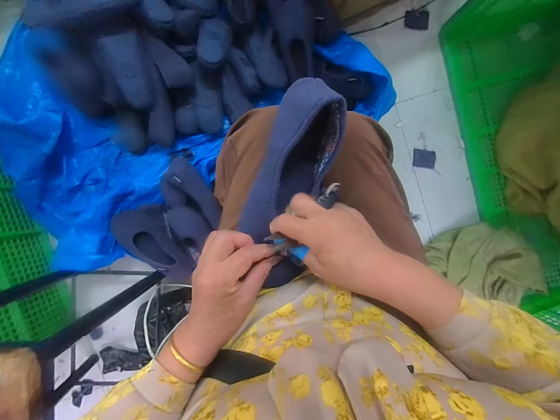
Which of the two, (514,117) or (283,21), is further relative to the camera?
(514,117)

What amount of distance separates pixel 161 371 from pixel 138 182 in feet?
2.10

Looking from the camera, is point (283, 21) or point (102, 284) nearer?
point (283, 21)

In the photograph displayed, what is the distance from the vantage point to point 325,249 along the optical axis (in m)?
0.23

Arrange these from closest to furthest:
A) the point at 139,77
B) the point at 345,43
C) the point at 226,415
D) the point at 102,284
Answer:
the point at 226,415
the point at 139,77
the point at 345,43
the point at 102,284

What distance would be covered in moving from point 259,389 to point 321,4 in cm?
85.5

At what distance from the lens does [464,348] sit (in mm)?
215

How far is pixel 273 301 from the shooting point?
11.01 inches

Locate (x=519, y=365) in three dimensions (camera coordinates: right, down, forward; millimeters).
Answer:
(204, 132, 200)

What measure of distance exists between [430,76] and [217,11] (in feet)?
2.38

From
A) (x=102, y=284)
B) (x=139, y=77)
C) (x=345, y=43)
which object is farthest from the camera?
(x=102, y=284)

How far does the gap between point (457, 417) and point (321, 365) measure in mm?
86

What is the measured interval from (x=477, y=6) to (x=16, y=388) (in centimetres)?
128.3

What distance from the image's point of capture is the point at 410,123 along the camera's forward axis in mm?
823

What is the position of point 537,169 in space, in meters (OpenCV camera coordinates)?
(0.806, -0.125, 0.738)

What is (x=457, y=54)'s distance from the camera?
83.1cm

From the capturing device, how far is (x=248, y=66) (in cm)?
72.3

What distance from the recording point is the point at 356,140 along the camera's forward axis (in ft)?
1.08

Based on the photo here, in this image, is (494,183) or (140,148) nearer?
(140,148)

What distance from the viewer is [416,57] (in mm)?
828

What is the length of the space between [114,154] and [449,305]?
91.5 cm

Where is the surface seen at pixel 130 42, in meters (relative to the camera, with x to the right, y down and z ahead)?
(-0.374, -0.418, 0.588)

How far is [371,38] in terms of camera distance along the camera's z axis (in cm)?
83.6
